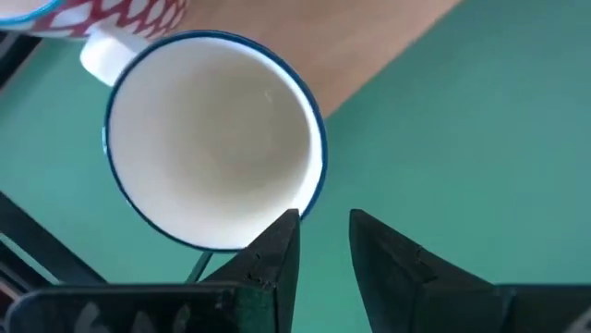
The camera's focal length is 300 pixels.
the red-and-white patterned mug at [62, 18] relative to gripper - left: 10 centimeters; up: 7 centimeters; forward: 2 centimeters
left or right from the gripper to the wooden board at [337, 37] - right
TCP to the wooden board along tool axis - 11 centimeters
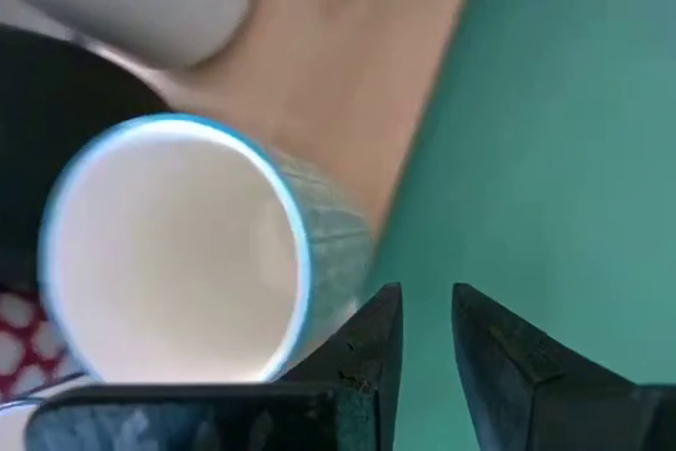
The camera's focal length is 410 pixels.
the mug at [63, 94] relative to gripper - left: 13 centimeters; up: 5 centimeters; forward: 6 centimeters
